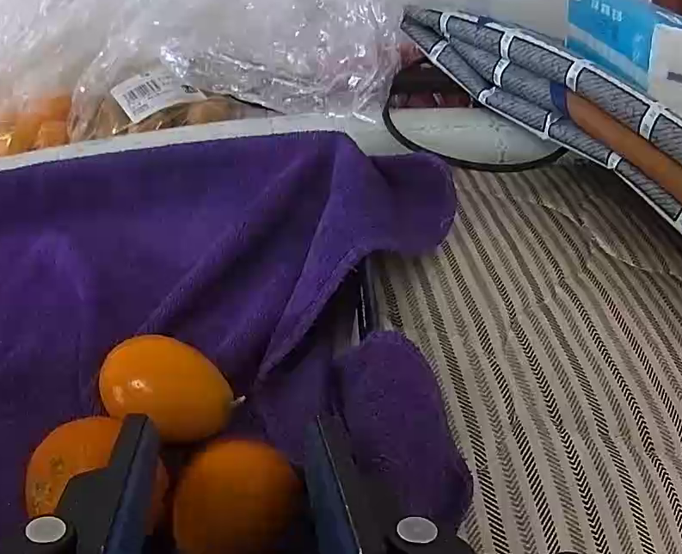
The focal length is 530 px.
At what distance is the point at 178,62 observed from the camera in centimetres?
28.3

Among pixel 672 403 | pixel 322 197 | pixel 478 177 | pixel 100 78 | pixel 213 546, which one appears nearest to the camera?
pixel 213 546

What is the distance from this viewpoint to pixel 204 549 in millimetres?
107

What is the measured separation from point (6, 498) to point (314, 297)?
0.407ft

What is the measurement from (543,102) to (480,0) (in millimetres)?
64

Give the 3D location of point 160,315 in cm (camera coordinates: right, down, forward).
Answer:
(-6.6, 1.4, 18.6)

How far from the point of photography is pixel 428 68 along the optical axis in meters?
0.309

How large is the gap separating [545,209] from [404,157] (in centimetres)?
8.3

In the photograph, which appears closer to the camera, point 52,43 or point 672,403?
point 672,403

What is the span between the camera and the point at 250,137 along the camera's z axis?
24.8 centimetres

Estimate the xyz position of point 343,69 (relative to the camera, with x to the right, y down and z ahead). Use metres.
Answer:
(0.005, -0.108, 0.263)

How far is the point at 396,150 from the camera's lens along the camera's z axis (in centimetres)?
25.9

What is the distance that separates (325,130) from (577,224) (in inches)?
5.36

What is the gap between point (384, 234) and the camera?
19.0 centimetres

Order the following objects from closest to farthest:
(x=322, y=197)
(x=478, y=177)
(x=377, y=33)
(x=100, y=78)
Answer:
1. (x=322, y=197)
2. (x=377, y=33)
3. (x=478, y=177)
4. (x=100, y=78)

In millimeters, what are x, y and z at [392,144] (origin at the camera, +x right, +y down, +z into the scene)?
(27, -66, 260)

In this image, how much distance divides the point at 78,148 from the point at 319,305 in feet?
0.610

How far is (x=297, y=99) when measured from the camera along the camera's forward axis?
0.268 metres

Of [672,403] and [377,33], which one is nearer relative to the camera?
[672,403]

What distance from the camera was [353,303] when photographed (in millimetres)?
182

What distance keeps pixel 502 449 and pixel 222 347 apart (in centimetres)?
10.1

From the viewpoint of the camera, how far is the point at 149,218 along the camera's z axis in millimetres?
243

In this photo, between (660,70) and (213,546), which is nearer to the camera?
(213,546)
